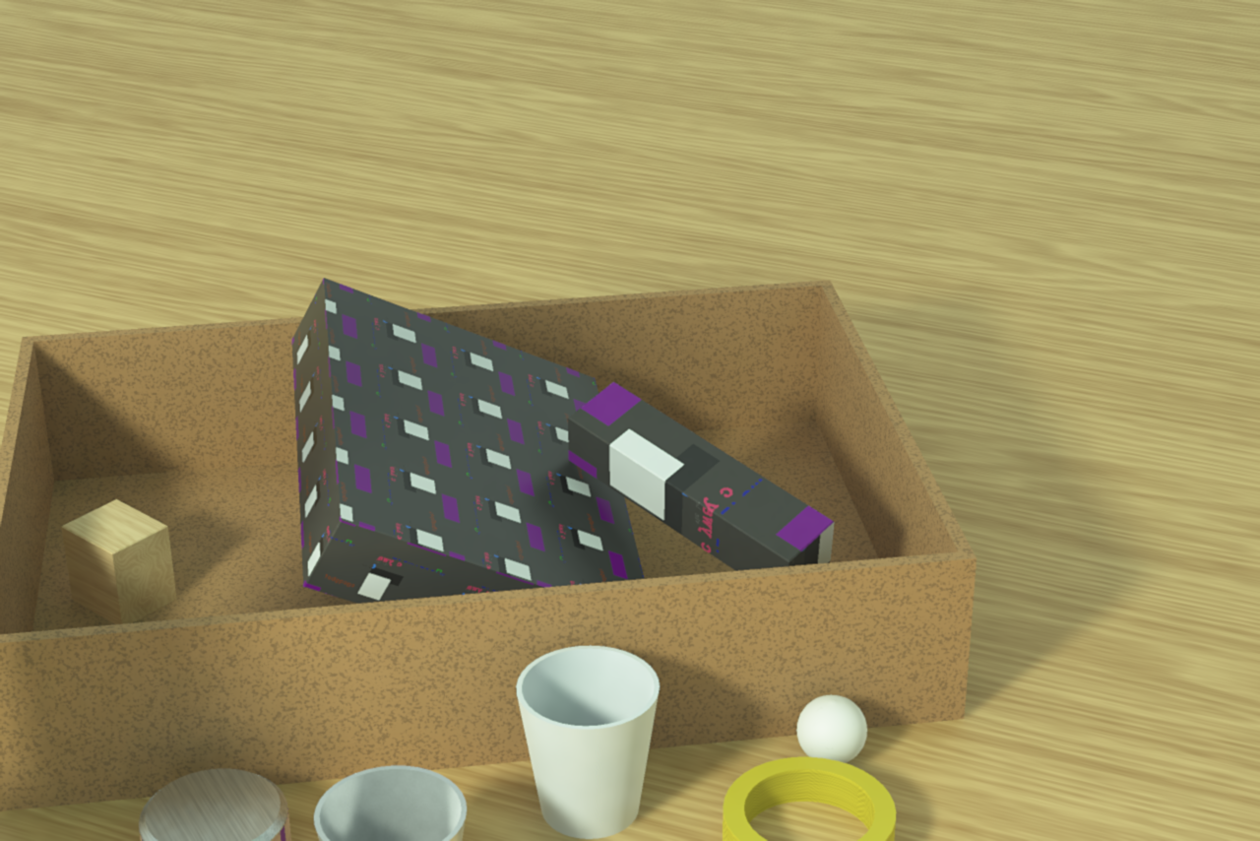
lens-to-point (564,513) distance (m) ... 1.47
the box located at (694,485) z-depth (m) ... 1.46
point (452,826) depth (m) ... 1.27
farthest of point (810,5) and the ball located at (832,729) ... point (810,5)
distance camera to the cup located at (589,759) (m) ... 1.30
